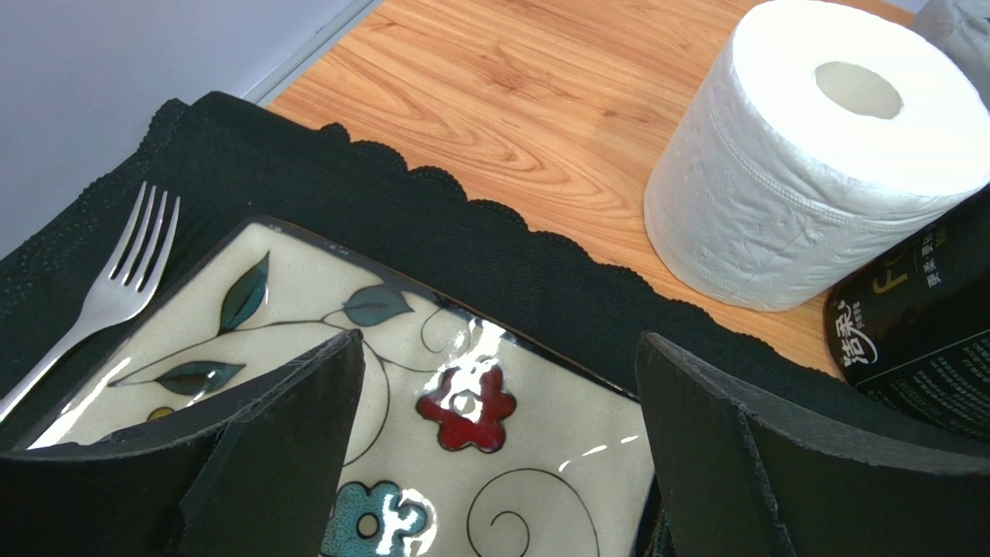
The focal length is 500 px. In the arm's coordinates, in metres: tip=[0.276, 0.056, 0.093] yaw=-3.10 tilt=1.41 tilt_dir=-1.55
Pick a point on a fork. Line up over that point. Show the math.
Fork: at (117, 279)
Where the gripper would land: (480, 409)
Error right in the picture ≈ -0.164 m
Error up in the picture ≈ 0.052 m
Picture right, in the arm's axes = (cos(yaw), sin(yaw)) = (cos(-3.10), sin(-3.10)) = (-0.999, -0.042)
Picture up, in the arm's axes = (-sin(yaw), cos(yaw)) = (0.042, -0.999)
Move = error right · picture right + error up · picture up = -0.164 · (-0.999, -0.042) + 0.052 · (0.042, -0.999) = (0.166, -0.045) m
Goal = tip + move = (0.276, 0.056) + (0.166, -0.045) = (0.442, 0.011) m
Length of the move = √(0.166² + (-0.045)²) = 0.172 m
Lined up before the move (within 0.02 m)? 0.172 ≥ 0.02, so no
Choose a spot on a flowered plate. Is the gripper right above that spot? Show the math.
Flowered plate: at (523, 465)
Where the gripper would land: (480, 409)
Error right in the picture ≈ 0.017 m
Error up in the picture ≈ -0.021 m
Picture right, in the arm's axes = (cos(yaw), sin(yaw)) = (cos(-3.10), sin(-3.10)) = (-0.999, -0.042)
Picture up, in the arm's axes = (-sin(yaw), cos(yaw)) = (0.042, -0.999)
Move = error right · picture right + error up · picture up = 0.017 · (-0.999, -0.042) + (-0.021) · (0.042, -0.999) = (-0.018, 0.020) m
Goal = tip + move = (0.276, 0.056) + (-0.018, 0.020) = (0.258, 0.076) m
Length of the move = √((-0.018)² + 0.020²) = 0.027 m
Lined up (within 0.02 m)? 0.027 ≥ 0.02, so no
